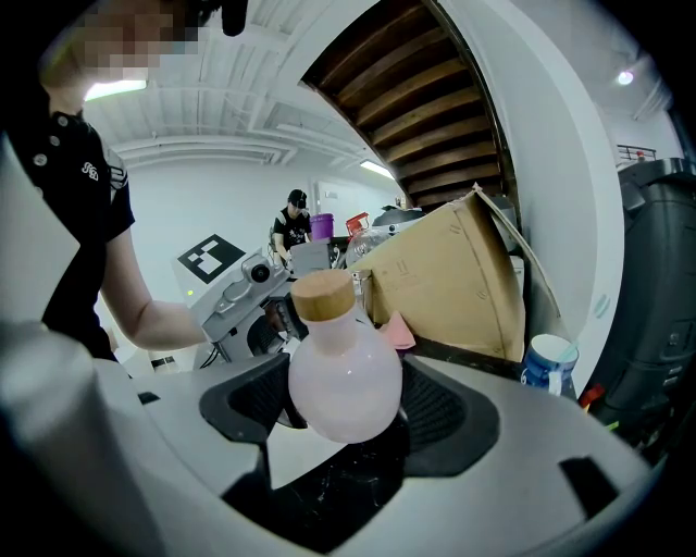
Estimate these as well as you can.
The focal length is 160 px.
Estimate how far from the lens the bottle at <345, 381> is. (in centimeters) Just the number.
6.6
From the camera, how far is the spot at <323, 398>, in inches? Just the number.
2.6
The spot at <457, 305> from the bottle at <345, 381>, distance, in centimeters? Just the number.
30.5
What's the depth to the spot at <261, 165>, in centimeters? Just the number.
207.1
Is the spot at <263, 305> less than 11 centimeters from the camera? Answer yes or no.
No
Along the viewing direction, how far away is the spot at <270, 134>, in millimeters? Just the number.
1562
